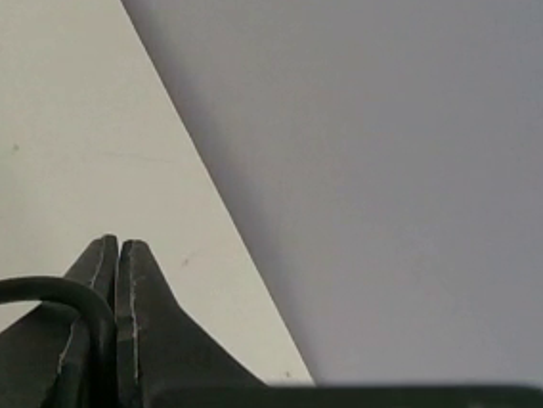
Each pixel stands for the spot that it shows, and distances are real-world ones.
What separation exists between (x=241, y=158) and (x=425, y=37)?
0.703ft

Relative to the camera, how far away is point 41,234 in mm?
573

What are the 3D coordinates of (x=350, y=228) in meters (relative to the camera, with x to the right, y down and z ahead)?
(0.061, 0.019, 0.619)

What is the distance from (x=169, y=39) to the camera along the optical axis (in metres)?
0.694

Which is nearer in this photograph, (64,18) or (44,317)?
(44,317)

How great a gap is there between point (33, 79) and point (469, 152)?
35.2cm

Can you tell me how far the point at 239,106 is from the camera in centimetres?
65.9

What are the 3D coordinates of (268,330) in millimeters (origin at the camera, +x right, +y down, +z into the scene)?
(-5, 111, 675)

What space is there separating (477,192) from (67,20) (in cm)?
37.9

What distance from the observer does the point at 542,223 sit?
51.1cm

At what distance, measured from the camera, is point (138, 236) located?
2.054ft

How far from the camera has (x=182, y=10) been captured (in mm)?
671

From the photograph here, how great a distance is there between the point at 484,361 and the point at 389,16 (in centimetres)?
25.5

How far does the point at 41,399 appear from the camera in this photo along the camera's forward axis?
7.1cm

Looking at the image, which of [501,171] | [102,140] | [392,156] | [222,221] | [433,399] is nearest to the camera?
[433,399]

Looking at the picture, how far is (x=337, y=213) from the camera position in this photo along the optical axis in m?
0.623

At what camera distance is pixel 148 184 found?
651 mm

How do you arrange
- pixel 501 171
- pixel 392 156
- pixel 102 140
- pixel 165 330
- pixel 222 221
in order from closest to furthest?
1. pixel 165 330
2. pixel 501 171
3. pixel 392 156
4. pixel 102 140
5. pixel 222 221

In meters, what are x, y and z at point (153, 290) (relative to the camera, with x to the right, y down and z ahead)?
(-0.018, 0.013, 0.112)

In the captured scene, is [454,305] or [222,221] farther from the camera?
[222,221]

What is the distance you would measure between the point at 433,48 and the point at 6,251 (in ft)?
1.118

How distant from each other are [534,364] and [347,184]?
0.182 metres

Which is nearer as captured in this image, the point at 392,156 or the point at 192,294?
the point at 392,156
